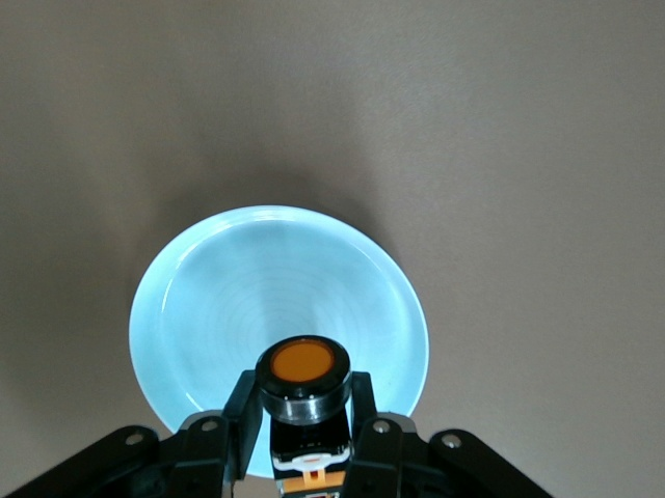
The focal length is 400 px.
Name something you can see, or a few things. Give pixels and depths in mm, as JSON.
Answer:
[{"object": "light blue plate", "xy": [239, 301], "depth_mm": 251}, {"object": "orange switch", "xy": [301, 363], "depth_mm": 147}]

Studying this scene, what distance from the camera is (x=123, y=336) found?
26.5cm

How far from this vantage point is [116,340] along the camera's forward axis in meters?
0.266

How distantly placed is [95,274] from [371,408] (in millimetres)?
209

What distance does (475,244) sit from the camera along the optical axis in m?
0.242

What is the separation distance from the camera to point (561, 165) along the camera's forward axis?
0.751 feet

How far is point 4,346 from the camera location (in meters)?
0.269

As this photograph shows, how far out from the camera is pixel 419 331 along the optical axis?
0.803 ft

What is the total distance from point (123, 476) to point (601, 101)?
10.67 inches

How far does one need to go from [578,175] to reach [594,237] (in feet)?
0.129

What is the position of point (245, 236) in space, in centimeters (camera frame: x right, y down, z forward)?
(-5.3, -0.9, 23.6)

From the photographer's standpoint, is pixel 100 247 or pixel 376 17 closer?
pixel 376 17

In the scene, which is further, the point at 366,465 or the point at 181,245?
the point at 181,245

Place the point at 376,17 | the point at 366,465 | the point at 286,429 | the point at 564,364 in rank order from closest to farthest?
the point at 366,465, the point at 286,429, the point at 376,17, the point at 564,364

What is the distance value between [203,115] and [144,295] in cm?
11.2

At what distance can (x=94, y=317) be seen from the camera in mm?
262

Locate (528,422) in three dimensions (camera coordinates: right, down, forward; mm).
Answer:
(132, 118, 272)

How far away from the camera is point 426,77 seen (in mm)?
219
